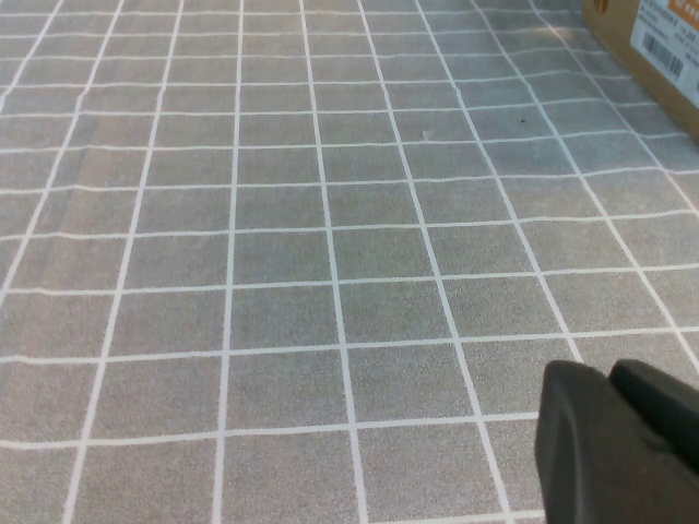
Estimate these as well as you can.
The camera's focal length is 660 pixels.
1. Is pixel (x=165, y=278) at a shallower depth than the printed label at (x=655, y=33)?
yes
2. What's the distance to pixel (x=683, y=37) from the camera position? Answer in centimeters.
41 cm
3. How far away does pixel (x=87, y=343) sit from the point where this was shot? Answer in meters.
0.28 m
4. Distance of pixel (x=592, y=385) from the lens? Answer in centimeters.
10 cm
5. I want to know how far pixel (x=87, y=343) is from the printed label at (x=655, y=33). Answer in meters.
0.39 m
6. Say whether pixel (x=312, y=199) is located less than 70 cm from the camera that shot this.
yes
